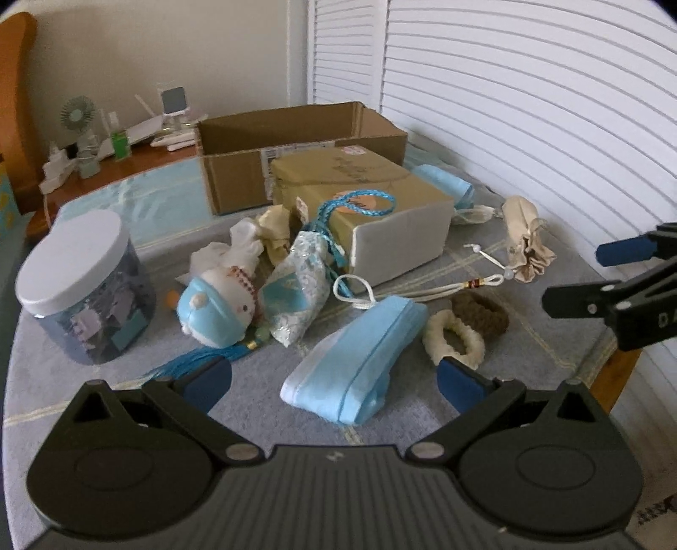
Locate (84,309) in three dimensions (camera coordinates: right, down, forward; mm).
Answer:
(-154, 15, 150)

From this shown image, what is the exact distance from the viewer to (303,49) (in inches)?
30.95

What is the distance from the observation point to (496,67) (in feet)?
0.957

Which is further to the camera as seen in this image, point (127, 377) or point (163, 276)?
point (163, 276)

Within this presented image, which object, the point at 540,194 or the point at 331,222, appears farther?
the point at 540,194

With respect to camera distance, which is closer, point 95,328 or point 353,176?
point 95,328

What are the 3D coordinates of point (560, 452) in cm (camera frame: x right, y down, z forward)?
(5.0, 3.7, 4.9)

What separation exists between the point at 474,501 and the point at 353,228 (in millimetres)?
162

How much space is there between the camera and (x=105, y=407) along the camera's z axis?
0.067m

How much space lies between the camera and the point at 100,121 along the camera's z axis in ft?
2.120

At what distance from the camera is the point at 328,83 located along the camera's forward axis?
753 mm

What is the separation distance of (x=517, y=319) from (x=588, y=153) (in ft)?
0.703

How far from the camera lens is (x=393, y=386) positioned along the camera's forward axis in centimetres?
17.5

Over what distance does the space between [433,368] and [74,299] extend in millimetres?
223

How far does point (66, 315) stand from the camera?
142 mm

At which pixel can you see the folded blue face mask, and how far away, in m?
(356,360), 0.150 m

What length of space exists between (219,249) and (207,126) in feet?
0.736

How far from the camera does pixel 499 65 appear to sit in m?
0.286
